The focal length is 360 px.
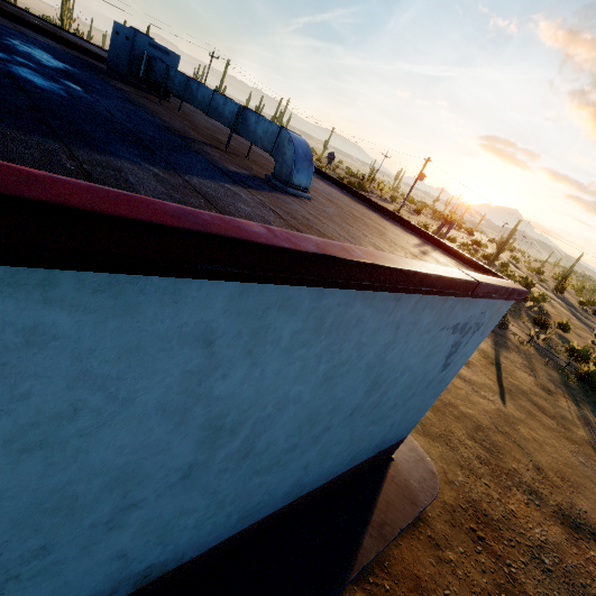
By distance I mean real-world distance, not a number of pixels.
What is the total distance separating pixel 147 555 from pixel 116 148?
12.5ft

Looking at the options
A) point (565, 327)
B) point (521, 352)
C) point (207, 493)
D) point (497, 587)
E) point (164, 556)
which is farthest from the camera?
point (565, 327)

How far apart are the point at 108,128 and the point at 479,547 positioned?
995 centimetres

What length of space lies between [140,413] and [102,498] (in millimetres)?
855

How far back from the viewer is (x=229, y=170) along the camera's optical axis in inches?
178

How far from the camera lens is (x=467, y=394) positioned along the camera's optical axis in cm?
1408

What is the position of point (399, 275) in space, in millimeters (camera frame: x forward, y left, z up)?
(3180, -906, 192)

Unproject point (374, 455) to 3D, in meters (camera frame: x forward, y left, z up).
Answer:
(7.43, -1.64, -3.36)

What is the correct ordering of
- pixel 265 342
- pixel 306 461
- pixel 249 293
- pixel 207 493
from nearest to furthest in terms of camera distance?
1. pixel 249 293
2. pixel 265 342
3. pixel 207 493
4. pixel 306 461

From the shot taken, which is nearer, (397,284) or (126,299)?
(126,299)

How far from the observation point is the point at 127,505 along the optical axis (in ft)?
9.21

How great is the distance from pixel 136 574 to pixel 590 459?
1746 cm

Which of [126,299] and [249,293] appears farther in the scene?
[249,293]

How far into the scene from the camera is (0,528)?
212 cm

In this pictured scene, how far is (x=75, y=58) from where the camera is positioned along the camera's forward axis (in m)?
7.81

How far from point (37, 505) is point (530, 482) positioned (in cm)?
1273

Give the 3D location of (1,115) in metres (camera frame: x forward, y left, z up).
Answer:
(2.47, 1.92, 1.18)

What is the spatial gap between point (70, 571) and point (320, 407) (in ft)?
8.54

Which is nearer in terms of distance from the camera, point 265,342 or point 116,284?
point 116,284

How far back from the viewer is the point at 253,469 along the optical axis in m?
3.92

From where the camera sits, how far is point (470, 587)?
6510 millimetres

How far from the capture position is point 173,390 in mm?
2357

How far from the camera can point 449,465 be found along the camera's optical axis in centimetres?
955
